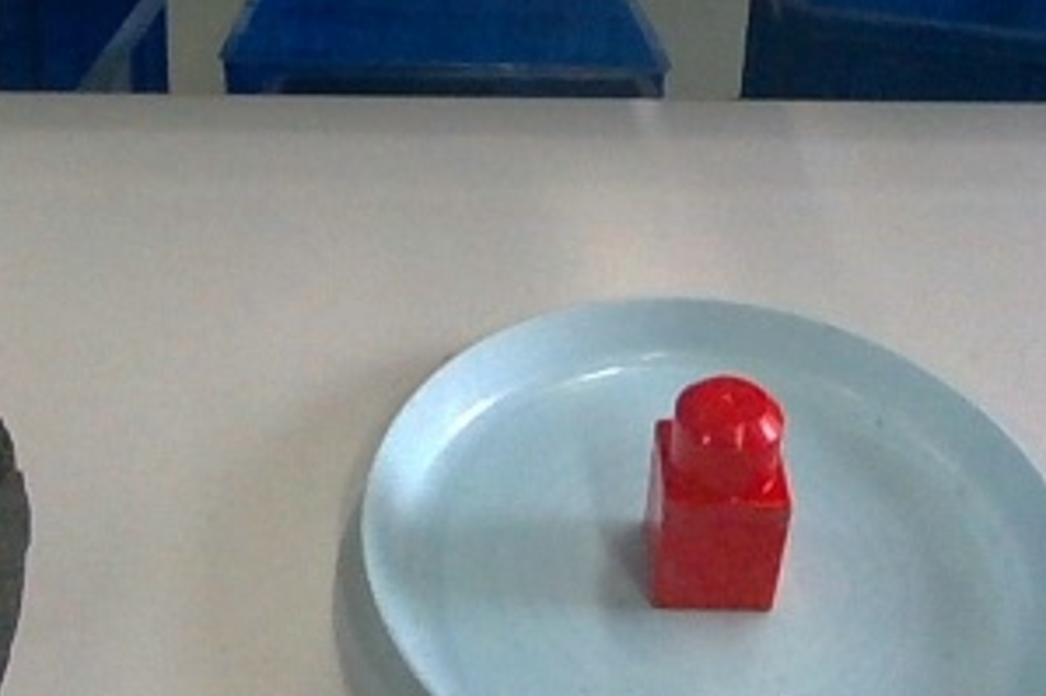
Teleop here, how wide is the red block so I can set the jaws? Answer in mm. Leave out the unit.
Answer: 34
What is the longest measurement of the red block? Answer in mm. Leave out the unit.
Answer: 58
